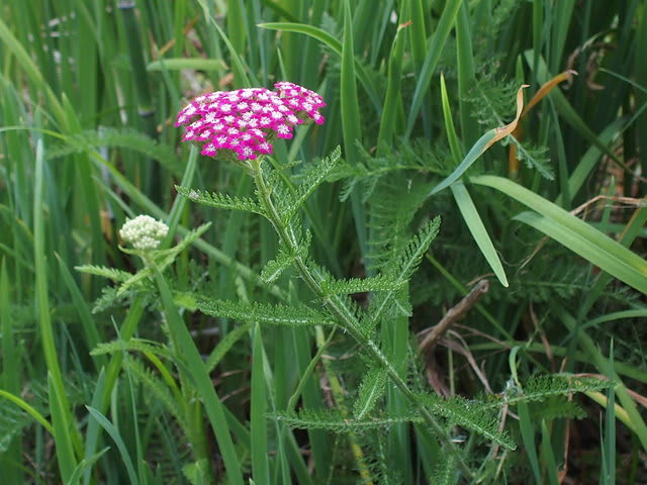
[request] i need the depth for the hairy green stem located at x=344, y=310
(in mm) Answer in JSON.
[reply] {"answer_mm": 535}
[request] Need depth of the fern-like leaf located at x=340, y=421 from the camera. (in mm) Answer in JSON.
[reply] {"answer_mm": 552}
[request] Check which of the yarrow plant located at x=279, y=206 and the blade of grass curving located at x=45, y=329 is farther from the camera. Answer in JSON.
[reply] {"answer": "blade of grass curving"}
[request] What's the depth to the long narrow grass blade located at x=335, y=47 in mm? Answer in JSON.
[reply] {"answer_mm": 610}
